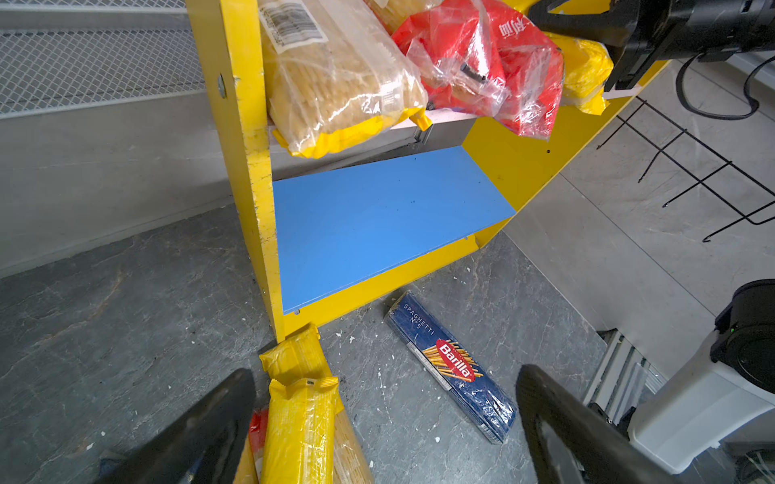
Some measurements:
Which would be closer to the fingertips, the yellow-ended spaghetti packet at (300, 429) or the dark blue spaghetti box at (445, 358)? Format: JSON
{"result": "yellow-ended spaghetti packet"}

